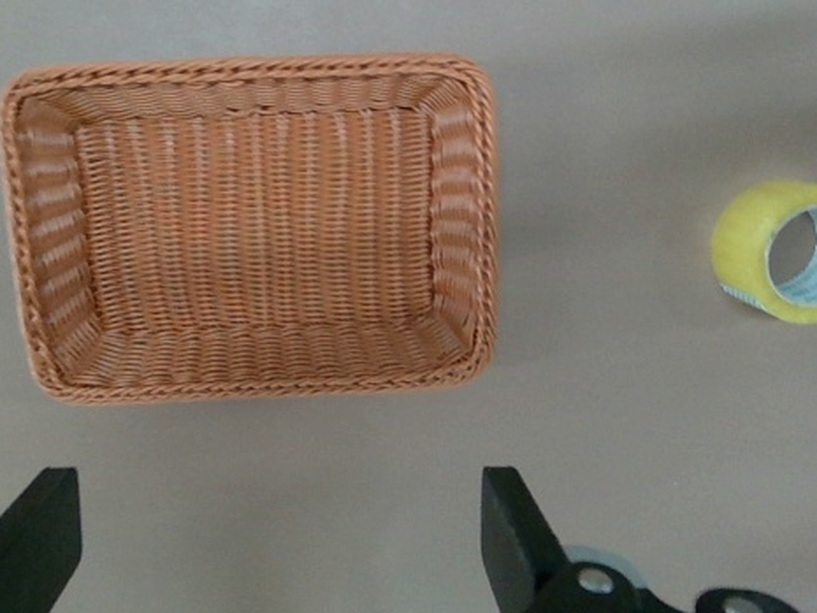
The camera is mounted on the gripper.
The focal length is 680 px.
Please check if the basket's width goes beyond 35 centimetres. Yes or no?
No
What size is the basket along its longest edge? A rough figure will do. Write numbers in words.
Thirty-four centimetres
